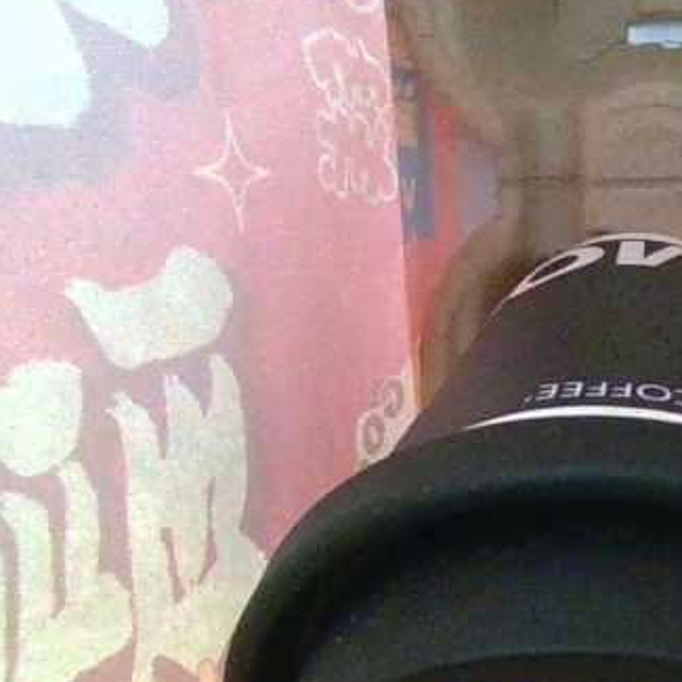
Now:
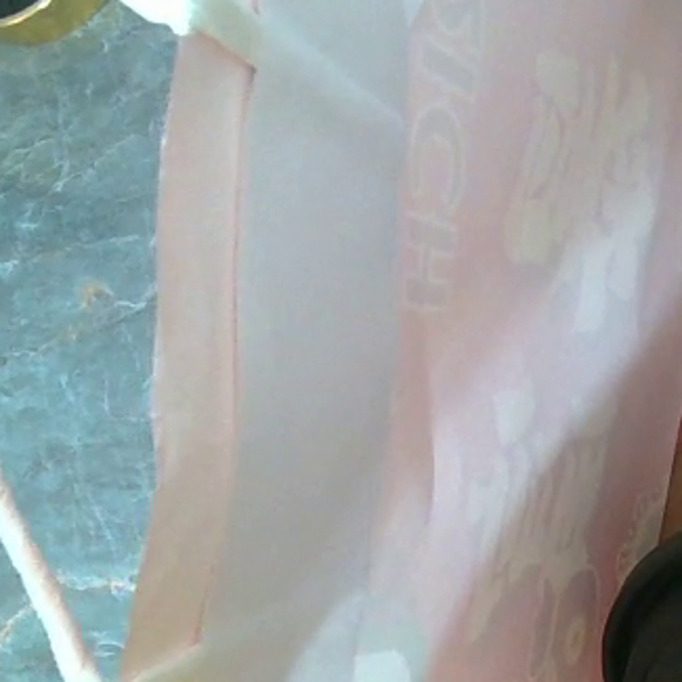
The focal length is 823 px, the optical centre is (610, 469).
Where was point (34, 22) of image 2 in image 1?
out of view
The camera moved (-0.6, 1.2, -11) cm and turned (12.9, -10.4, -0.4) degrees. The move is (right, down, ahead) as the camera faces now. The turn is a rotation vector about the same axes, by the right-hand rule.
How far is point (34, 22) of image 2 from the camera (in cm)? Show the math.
In image 1: out of view, so can't triangulate
Estimated depth: about 37.8 cm
